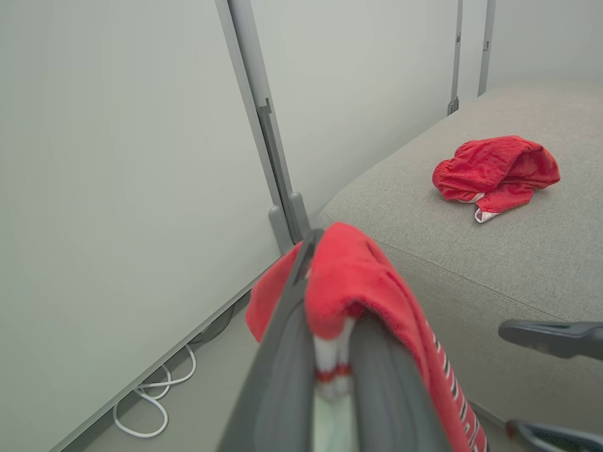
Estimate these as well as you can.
From where the camera sits, does pixel <415, 220> lie nearer than pixel <275, 171>? Write 1 for yes and 0 for no.

1

how far away is pixel <197, 319> from the camera in this shot
Measure in centimetres. Tell me briefly.

74.3 cm.

Range to pixel <398, 55>, in centimetres? Tell me briefly.

96.0 cm, roughly.

How far does the camera sit from pixel <149, 325>, in centimetres? Answer in a sentence.

Pixel <149, 325> sits about 66.4 cm away.

What is the distance between the camera and pixel <419, 122>, in centimetres? Answer in a sentence.

I'd estimate 120.0 cm.

Checking: how far is pixel <445, 49> from my camera right now, in centimetres? Tell me briefly.

About 114.8 cm from the camera.

What's the spatial distance between pixel <445, 49> and pixel <275, 171>, in centimetres? Tell me briefly.

Estimated: 94.2 cm.

how far pixel <419, 122> from pixel <197, 319>
Measure in centimetres. Answer in a sentence.

My estimate is 107.3 cm.

